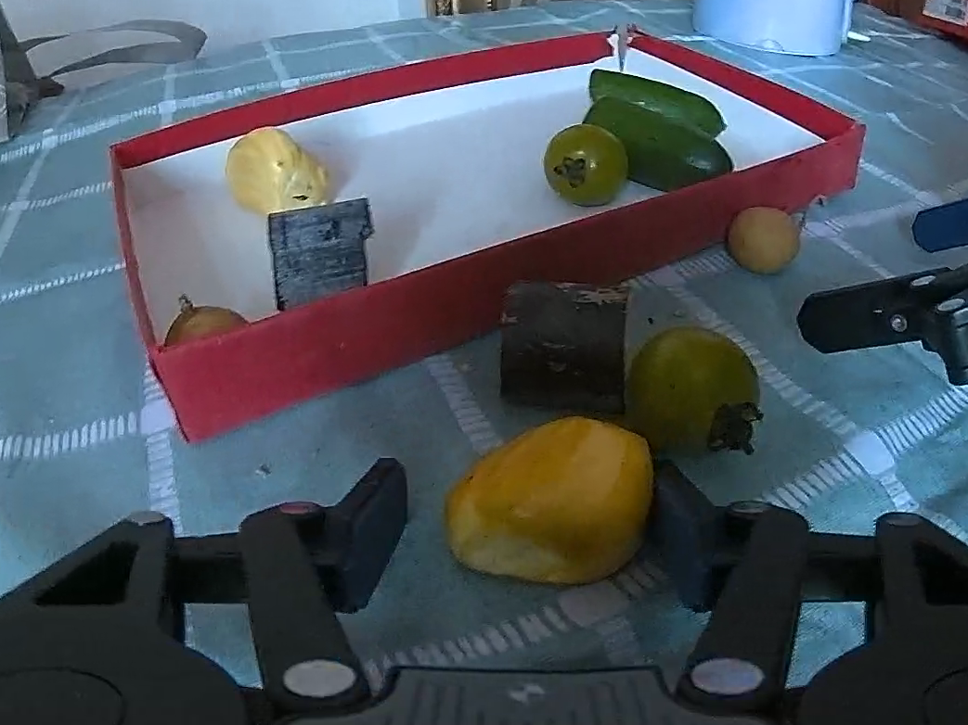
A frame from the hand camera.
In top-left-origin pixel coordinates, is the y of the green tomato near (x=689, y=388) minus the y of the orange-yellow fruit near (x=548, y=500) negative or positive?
negative
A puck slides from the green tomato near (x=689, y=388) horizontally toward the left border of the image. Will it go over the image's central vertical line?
yes
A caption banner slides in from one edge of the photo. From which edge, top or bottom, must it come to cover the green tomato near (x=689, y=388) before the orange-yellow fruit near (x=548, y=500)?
top
